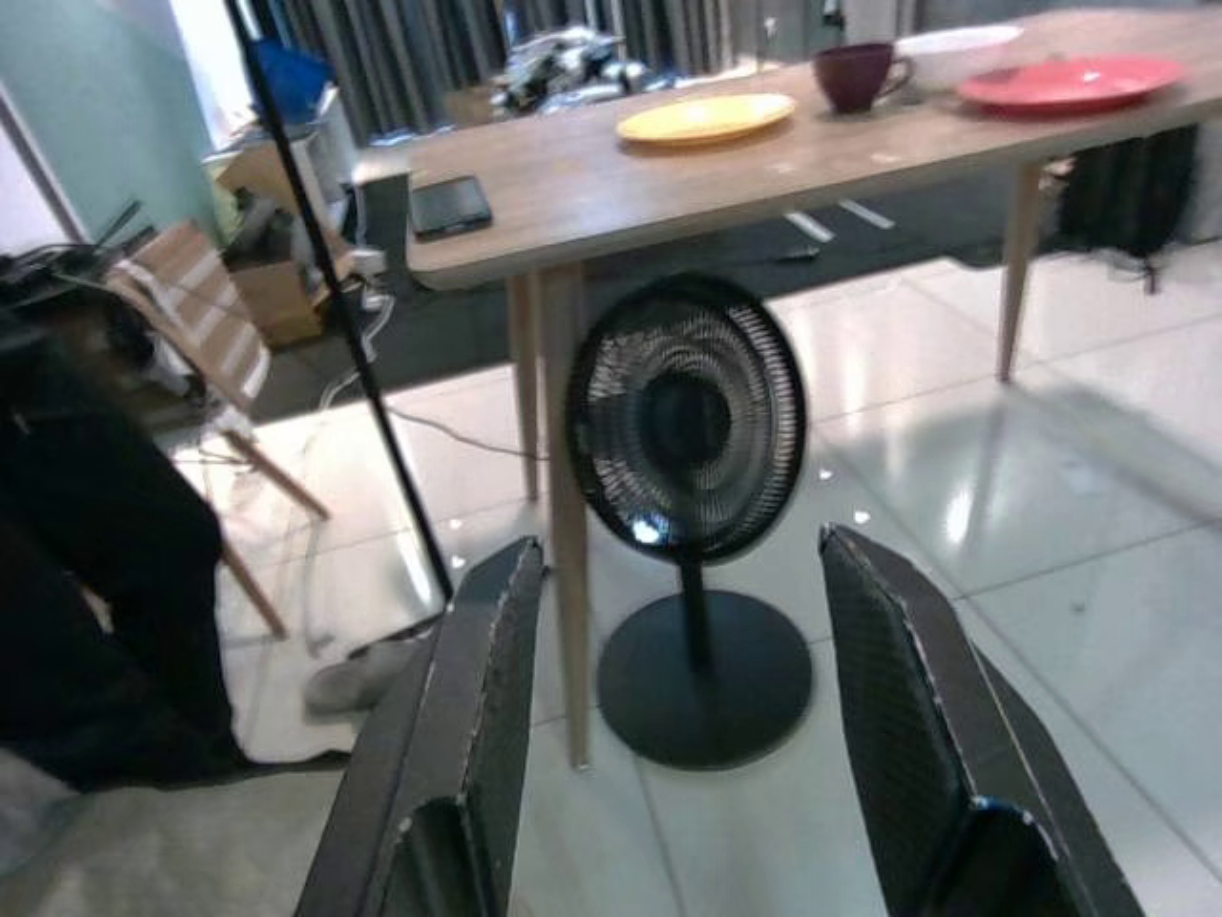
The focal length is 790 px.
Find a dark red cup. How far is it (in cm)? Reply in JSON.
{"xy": [858, 75], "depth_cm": 84.8}
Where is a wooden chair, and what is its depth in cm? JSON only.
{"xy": [210, 363], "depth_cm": 111.2}
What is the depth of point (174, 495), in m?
0.808
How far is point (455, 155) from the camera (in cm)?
100.1
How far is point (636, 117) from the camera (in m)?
0.942
